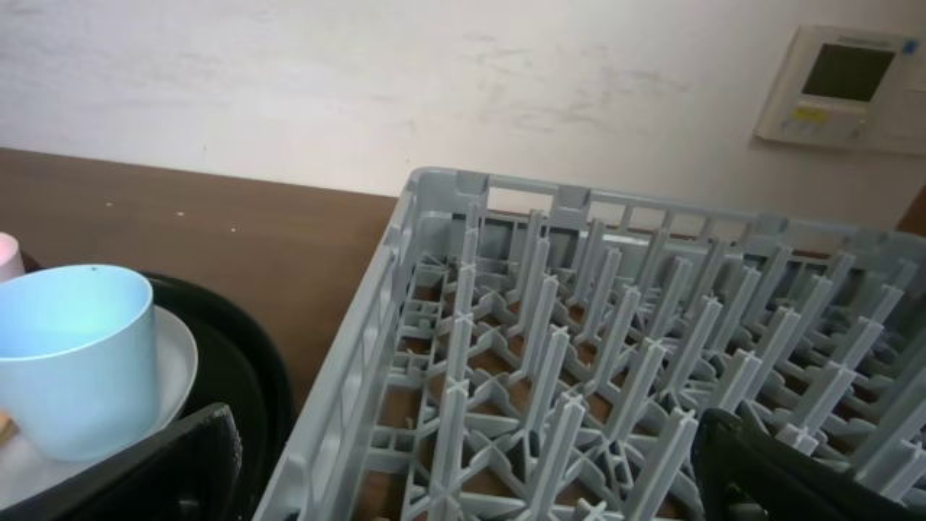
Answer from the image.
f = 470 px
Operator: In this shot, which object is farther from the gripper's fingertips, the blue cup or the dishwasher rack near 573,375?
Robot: The dishwasher rack.
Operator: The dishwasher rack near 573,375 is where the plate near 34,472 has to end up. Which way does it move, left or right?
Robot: Right.
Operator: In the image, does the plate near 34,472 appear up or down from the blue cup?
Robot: Down.
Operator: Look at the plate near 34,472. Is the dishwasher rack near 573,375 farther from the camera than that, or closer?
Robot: Farther.
